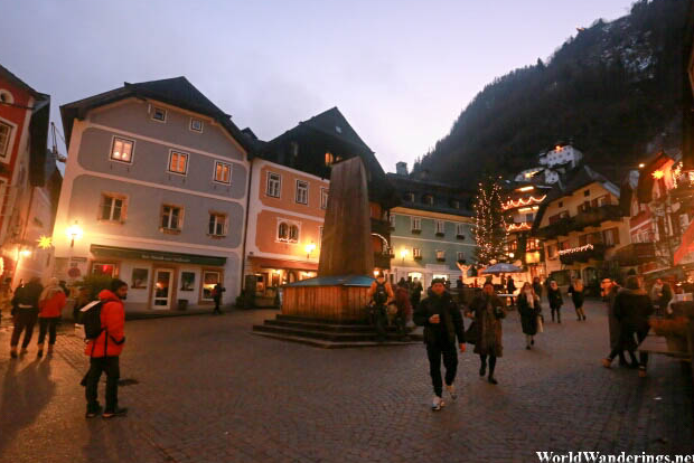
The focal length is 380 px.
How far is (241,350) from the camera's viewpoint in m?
9.18

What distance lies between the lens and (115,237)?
61.4ft

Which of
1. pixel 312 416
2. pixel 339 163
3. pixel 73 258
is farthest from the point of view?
pixel 73 258

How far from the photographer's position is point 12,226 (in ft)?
60.6

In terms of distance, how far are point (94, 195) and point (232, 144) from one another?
27.5ft

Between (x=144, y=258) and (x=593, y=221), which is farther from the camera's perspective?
(x=593, y=221)

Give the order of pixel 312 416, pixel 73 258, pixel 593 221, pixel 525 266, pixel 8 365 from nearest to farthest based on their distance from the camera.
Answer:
1. pixel 312 416
2. pixel 8 365
3. pixel 73 258
4. pixel 593 221
5. pixel 525 266

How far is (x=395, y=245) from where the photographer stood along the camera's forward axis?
117ft

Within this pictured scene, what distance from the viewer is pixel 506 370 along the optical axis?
23.3 feet

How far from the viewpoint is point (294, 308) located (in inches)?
502

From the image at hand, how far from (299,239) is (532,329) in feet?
60.5

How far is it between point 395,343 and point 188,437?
743 centimetres

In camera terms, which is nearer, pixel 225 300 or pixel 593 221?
pixel 225 300

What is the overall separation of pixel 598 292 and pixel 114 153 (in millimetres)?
35234

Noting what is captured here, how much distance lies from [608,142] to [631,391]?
273ft

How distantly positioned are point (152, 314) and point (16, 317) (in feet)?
33.2

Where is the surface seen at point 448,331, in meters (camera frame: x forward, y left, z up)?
(5.18, -1.38, -1.37)

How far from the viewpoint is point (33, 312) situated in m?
8.07

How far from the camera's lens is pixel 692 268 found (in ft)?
39.1

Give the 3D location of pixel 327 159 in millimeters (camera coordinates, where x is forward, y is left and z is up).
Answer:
(29147, 1523, 5578)

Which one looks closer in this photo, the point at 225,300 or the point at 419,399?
the point at 419,399

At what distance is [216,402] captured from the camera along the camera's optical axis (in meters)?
5.10

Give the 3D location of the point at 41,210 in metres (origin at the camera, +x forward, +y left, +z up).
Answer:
(31.22, 25.48, 1.73)
